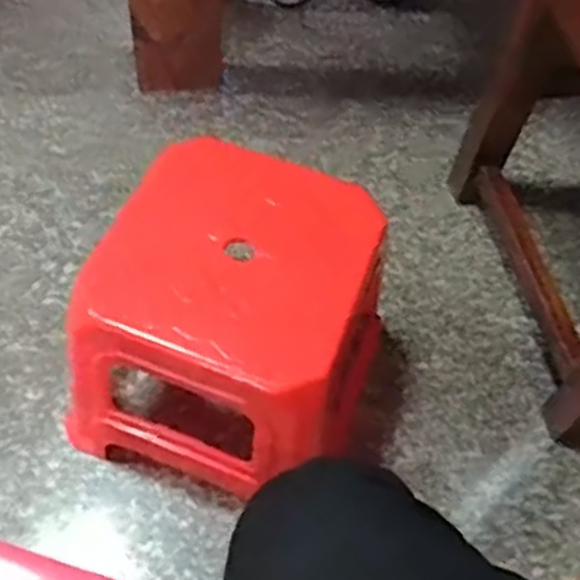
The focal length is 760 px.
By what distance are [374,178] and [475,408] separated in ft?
1.236

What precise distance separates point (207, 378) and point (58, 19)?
902mm

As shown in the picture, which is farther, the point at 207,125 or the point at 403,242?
the point at 207,125

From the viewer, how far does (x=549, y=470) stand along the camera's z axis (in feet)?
2.965

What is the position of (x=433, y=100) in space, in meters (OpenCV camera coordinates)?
(0.234, -0.310, 1.230)

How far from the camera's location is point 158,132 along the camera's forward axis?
3.733ft

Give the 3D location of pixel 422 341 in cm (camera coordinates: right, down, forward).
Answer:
(16.9, 6.4, 98.0)

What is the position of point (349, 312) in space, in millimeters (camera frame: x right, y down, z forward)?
(54, 20, 698)

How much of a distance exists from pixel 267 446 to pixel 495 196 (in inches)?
19.74

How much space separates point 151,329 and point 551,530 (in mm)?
516

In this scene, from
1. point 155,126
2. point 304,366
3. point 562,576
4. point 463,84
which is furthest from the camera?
point 463,84

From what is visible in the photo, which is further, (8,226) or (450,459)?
(8,226)

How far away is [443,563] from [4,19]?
1.192 meters

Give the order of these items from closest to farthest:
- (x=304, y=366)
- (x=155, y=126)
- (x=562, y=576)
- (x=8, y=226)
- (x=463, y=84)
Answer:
(x=304, y=366) < (x=562, y=576) < (x=8, y=226) < (x=155, y=126) < (x=463, y=84)

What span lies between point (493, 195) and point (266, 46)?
0.469 meters

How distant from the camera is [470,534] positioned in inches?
34.11

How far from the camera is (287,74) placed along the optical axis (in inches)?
47.91

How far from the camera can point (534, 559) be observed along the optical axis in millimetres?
861

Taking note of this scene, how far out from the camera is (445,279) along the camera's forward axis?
3.363 ft

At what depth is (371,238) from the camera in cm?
73.8

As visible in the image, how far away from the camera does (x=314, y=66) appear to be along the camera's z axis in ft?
4.060

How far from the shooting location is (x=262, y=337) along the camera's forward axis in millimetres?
673

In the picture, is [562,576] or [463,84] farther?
[463,84]
